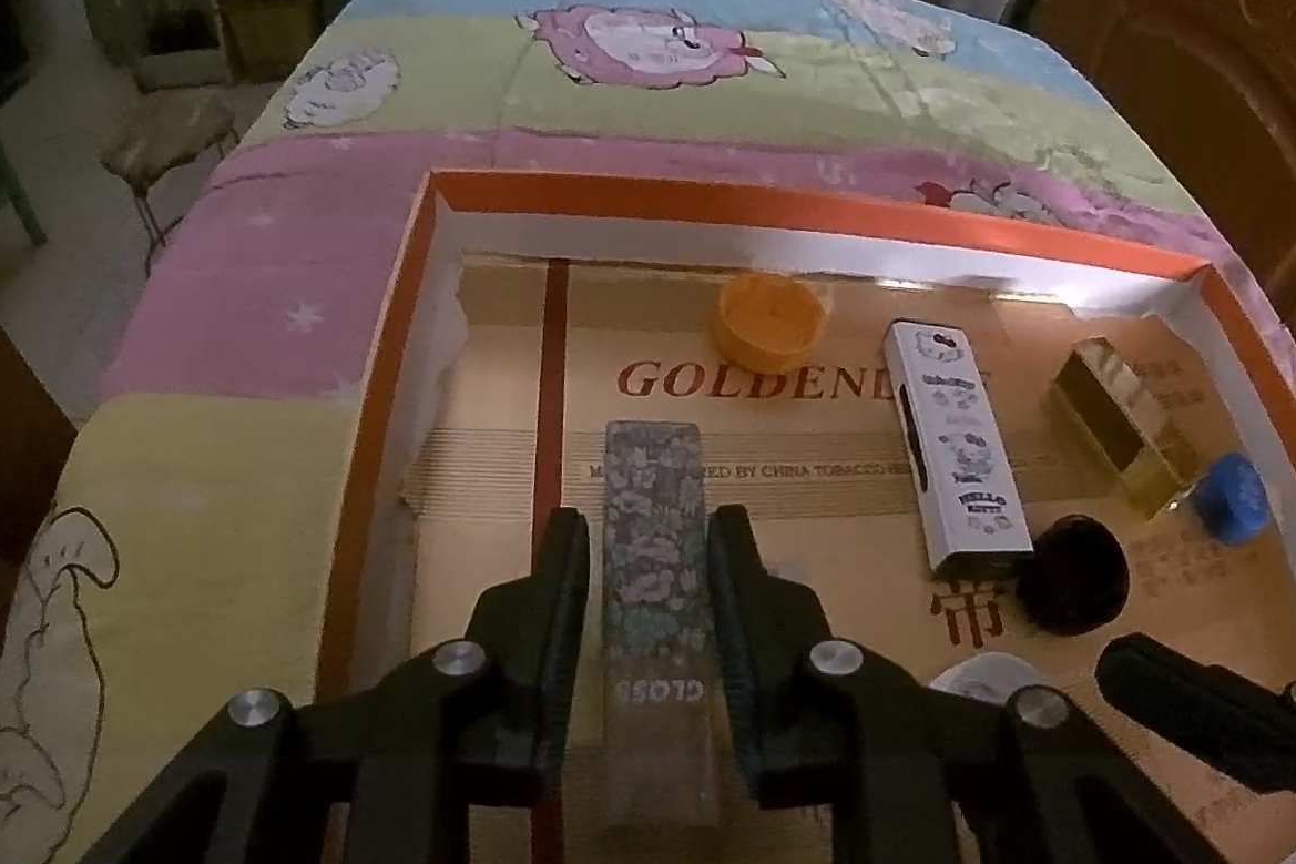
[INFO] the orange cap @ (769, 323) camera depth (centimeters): 18.4
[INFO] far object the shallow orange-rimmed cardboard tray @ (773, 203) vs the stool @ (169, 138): stool
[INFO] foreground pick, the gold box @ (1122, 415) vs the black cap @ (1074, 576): black cap
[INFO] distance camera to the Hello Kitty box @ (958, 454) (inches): 6.1
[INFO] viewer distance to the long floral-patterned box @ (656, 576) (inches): 4.7
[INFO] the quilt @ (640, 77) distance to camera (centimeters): 29.6
